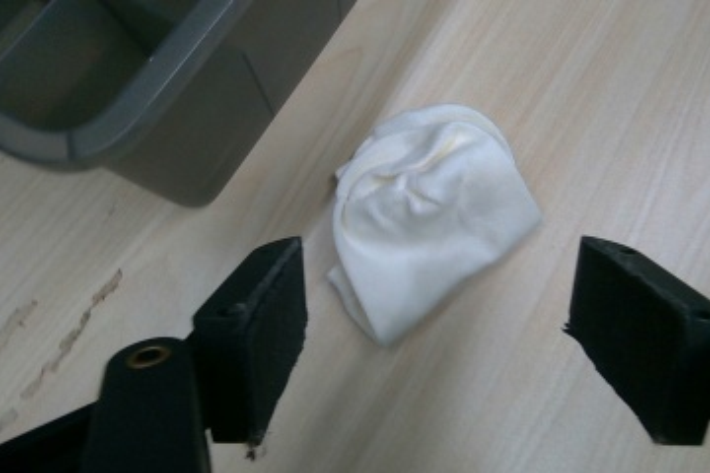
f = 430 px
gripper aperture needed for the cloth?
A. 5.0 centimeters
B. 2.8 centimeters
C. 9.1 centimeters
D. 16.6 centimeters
C.
